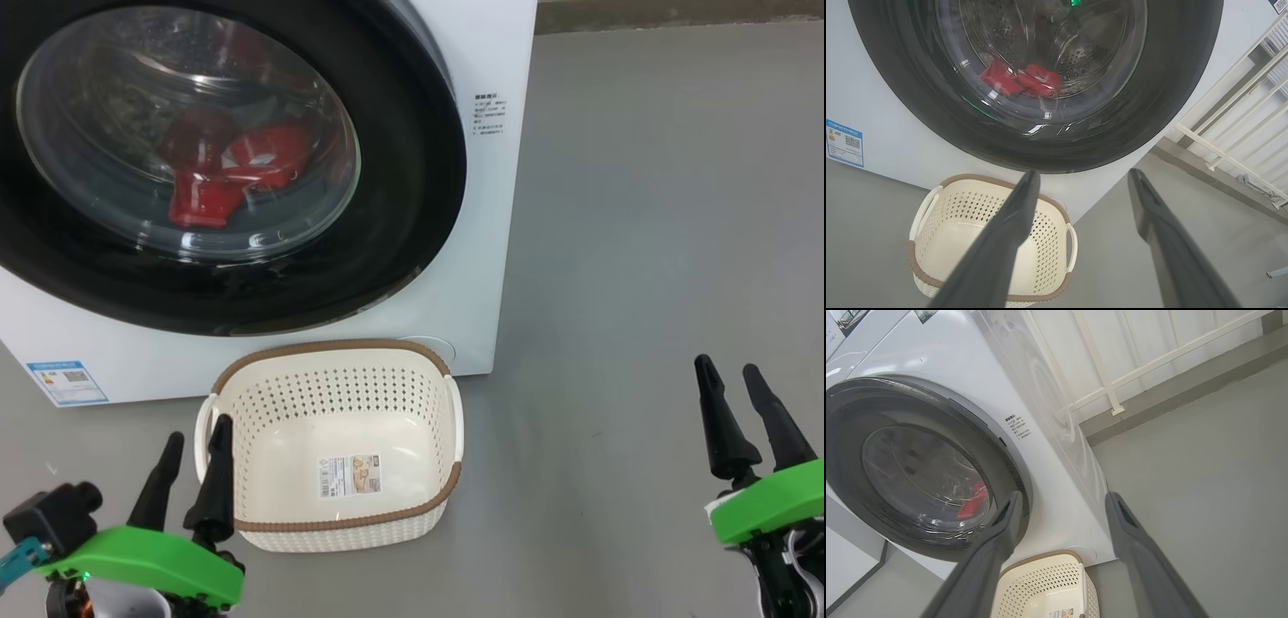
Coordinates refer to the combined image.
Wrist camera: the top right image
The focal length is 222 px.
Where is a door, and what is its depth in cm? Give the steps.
Position in the image: (1169, 94)
Edge pixels: (883, 77), (1200, 77)
Size in pixels = 1200 - 883 = 317 px
True size ≈ 46.9 cm
Distance from the camera = focal length × true size / size in pixels = 222 × 46.9 / 317 = 32.8 cm
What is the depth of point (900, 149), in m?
0.433
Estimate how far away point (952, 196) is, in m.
0.470
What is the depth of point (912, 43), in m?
0.297
